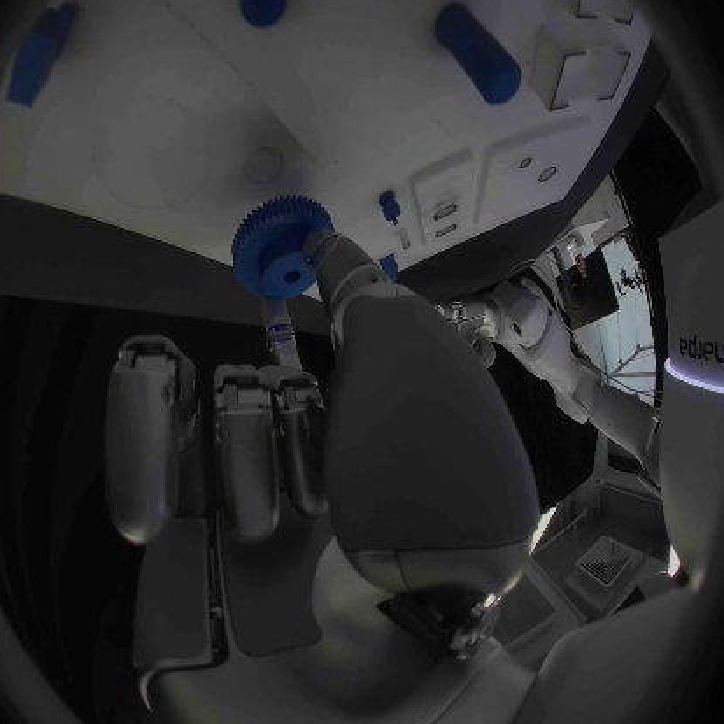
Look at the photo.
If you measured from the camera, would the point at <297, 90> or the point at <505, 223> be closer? the point at <297, 90>
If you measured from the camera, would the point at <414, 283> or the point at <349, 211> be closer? the point at <349, 211>
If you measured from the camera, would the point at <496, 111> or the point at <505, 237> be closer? the point at <496, 111>
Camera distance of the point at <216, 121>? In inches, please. approx. 2.8in
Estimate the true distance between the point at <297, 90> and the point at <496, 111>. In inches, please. approx. 5.3in
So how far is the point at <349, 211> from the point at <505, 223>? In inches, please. approx. 9.6in
